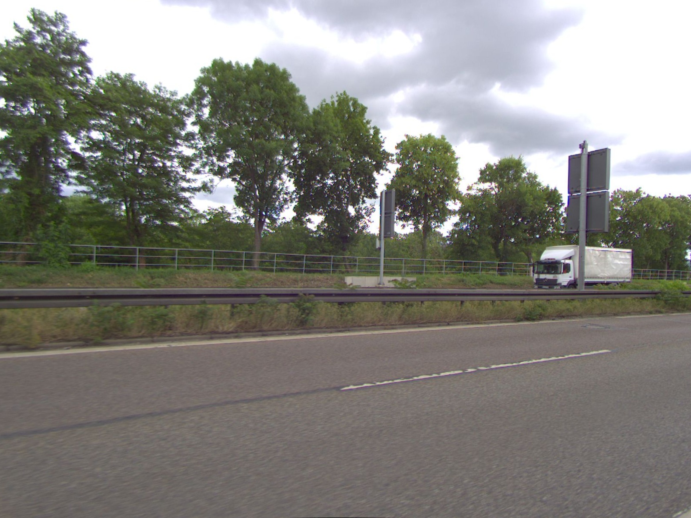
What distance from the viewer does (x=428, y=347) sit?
758cm

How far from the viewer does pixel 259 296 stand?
9024mm

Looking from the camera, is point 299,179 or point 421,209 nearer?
point 299,179

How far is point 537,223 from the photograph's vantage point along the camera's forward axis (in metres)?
46.3

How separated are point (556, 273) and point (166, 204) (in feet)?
89.5

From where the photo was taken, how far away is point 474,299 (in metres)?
12.4

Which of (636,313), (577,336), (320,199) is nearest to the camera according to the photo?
(577,336)

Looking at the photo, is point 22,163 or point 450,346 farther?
point 22,163

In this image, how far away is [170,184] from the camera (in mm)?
31248

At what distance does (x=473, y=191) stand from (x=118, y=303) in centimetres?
3866

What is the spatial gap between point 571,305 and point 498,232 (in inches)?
1276

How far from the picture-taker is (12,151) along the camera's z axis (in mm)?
22911

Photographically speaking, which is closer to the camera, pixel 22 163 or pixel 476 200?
pixel 22 163

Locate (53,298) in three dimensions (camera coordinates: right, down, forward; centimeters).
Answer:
(-496, 65, 720)

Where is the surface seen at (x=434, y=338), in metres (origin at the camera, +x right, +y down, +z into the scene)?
(1.79, 1.53, 8.56)

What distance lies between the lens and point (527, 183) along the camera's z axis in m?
42.3

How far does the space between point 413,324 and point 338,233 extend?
26.4m

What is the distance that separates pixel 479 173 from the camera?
45.2 meters

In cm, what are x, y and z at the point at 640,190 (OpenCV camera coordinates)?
(3647, -814, 5275)

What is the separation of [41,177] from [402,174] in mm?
25867

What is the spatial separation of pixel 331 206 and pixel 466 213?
14105mm

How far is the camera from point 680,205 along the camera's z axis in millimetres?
59255

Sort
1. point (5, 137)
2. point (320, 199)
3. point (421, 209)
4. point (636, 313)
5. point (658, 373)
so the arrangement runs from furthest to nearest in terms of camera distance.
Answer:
point (421, 209)
point (320, 199)
point (5, 137)
point (636, 313)
point (658, 373)
